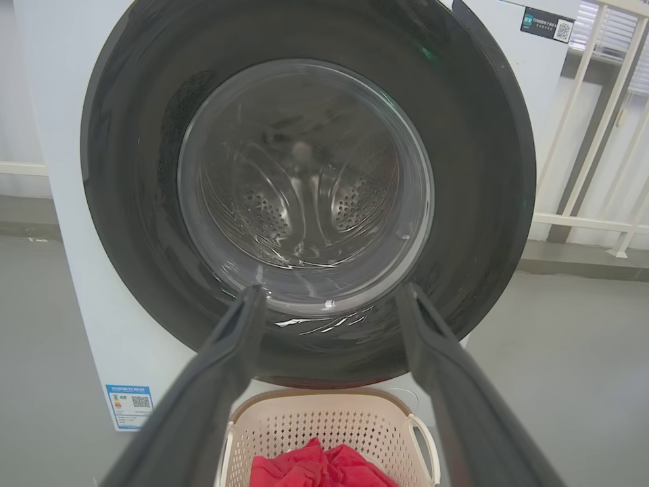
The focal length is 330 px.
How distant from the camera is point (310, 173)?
436 mm

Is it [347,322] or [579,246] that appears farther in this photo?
[579,246]

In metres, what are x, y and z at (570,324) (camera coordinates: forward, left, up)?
(1.029, -0.817, -0.270)

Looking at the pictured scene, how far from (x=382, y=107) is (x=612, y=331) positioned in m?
1.187

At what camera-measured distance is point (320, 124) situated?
15.46 inches

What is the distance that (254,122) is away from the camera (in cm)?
39.0

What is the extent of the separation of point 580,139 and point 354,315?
149.6 cm

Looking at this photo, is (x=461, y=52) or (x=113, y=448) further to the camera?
(x=113, y=448)

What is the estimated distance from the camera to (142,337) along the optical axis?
48.7 centimetres

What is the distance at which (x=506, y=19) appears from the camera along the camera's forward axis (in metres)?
0.346

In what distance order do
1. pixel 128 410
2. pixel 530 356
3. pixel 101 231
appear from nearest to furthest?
pixel 101 231
pixel 128 410
pixel 530 356

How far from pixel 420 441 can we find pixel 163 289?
44.0cm

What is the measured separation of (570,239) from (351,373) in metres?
1.720

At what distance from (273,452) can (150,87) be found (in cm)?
55.7

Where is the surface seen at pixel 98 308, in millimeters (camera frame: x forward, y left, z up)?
(463, 313, -91)

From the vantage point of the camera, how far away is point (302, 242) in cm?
47.7

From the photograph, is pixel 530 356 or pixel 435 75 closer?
pixel 435 75

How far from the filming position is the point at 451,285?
38.4 cm

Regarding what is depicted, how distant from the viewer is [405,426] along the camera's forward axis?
0.511 m

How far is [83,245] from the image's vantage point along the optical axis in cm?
42.0

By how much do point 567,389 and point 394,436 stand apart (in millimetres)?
542

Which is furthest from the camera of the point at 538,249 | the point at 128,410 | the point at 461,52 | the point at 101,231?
the point at 538,249

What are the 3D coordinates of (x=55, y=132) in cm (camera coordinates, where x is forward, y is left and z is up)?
(36.0, 29.6, 12.2)
